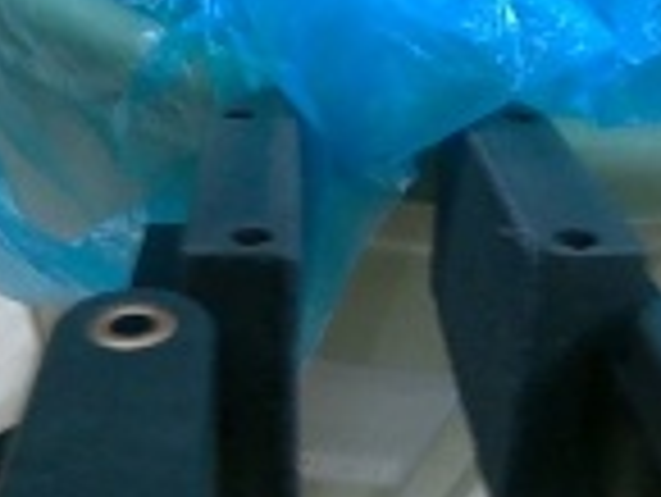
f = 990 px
The surface at 11,321 is at a depth of 31 cm.
Checking the surface at 549,367 against the surface at 599,88, the one with less depth is the surface at 549,367.
The range from the camera to the surface at 499,271 is 9 cm.
The photo places the surface at 535,29 at a depth of 10 cm.
Along the camera's viewing axis, the surface at 88,88 is 12 cm out.
The straight-line distance between the surface at 599,88 and the surface at 535,29 is 1 cm.
The distance from the camera to the surface at 449,84 is 10 cm.
